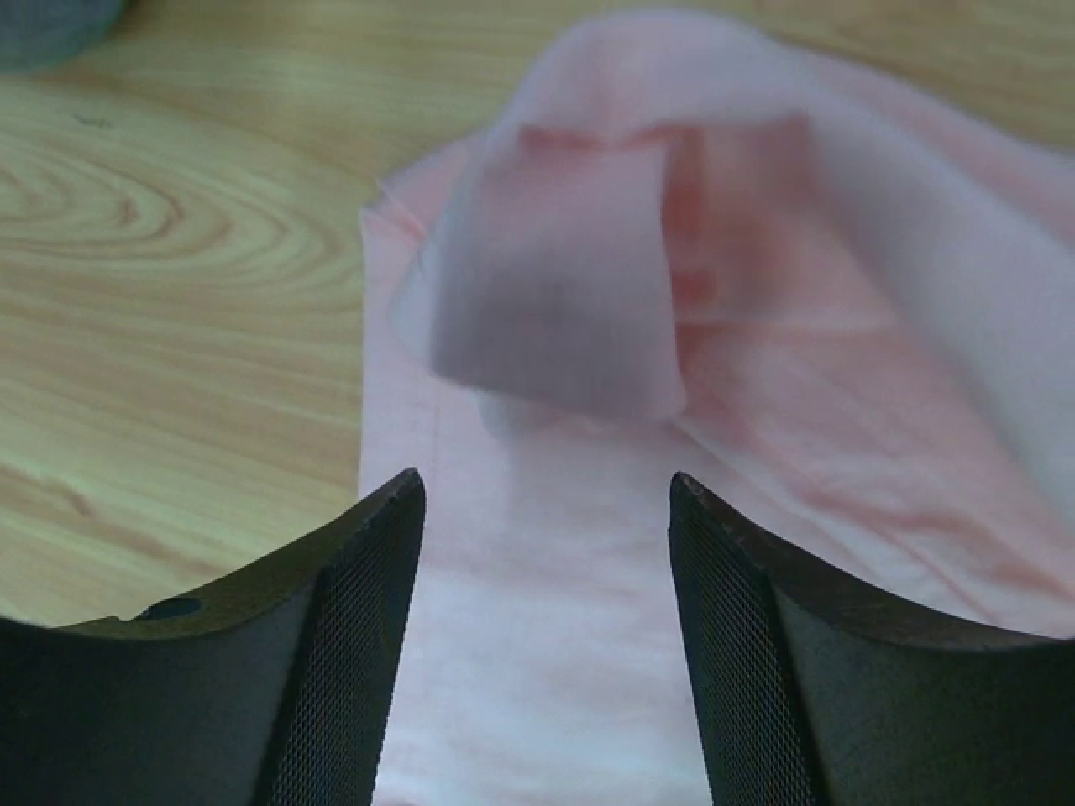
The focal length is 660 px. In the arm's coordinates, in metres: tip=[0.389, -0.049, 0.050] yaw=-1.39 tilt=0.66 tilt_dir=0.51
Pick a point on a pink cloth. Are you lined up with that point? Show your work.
Pink cloth: at (726, 259)
Where the gripper would land if lowered vertically: (578, 449)
Error right in the image ≈ 0.036 m
Error up in the image ≈ 0.052 m
Image right, in the arm's axes = (cos(yaw), sin(yaw)) = (cos(-1.39), sin(-1.39)) = (0.180, -0.984)
Image up, in the arm's axes = (-sin(yaw), cos(yaw)) = (0.984, 0.180)
Move = error right · image right + error up · image up = 0.036 · (0.180, -0.984) + 0.052 · (0.984, 0.180) = (0.058, -0.026) m
Target = tip + move = (0.389, -0.049) + (0.058, -0.026) = (0.447, -0.075) m
Length of the move = √(0.058² + (-0.026)²) = 0.064 m
Lined up (within 0.02 m)? 0.064 ≥ 0.02, so no
